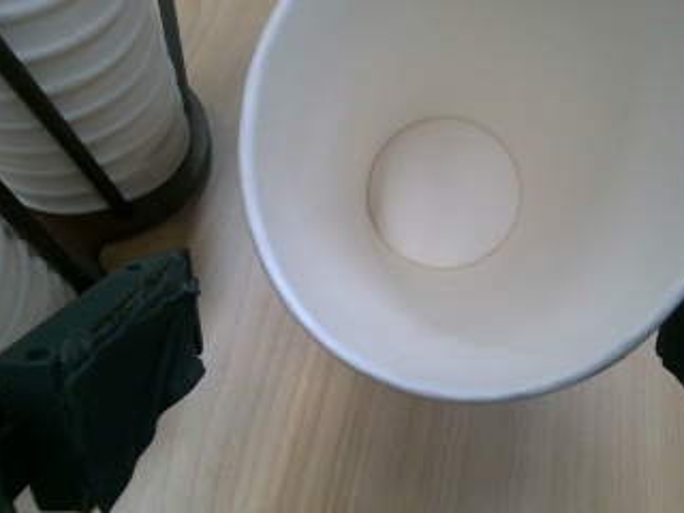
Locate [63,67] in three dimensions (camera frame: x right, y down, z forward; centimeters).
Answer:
(-8.5, -5.8, 14.9)

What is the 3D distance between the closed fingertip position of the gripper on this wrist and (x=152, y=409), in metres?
0.064

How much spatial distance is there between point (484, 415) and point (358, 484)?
0.063 m

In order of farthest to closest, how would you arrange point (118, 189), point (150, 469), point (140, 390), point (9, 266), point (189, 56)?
point (189, 56) > point (118, 189) > point (150, 469) > point (9, 266) > point (140, 390)

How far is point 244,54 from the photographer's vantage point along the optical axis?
0.277 meters

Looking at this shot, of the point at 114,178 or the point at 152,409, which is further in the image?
the point at 114,178

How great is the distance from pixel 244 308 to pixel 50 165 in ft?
0.303

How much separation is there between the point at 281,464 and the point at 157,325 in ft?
0.442

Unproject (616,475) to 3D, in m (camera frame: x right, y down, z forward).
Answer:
(0.123, 0.098, 0.197)

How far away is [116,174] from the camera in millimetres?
196

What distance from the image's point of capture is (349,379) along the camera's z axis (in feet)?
0.670

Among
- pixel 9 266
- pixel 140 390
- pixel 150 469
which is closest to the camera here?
pixel 140 390

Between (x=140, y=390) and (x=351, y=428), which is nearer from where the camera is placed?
(x=140, y=390)

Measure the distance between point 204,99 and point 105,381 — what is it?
0.225 meters

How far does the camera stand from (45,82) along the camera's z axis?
0.488 feet

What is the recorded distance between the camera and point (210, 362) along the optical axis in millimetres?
203

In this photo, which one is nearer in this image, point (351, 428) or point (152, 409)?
point (152, 409)

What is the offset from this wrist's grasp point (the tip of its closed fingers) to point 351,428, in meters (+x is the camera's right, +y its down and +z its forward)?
(-0.015, 0.071, 0.086)

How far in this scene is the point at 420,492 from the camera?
0.188 metres

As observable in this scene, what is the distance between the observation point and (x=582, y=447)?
7.90 inches

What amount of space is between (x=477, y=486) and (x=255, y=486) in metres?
0.091

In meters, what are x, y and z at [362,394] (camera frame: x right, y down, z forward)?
(0.009, 0.060, 0.202)

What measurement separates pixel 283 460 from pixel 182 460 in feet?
0.127

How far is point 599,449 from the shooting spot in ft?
0.659

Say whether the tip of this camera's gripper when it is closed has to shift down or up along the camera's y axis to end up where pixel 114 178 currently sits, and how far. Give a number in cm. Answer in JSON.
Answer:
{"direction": "up", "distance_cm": 3.4}

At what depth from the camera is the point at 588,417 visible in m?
0.206

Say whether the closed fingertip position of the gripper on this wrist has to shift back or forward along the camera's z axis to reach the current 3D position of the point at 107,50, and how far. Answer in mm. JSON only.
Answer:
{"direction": "forward", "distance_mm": 46}
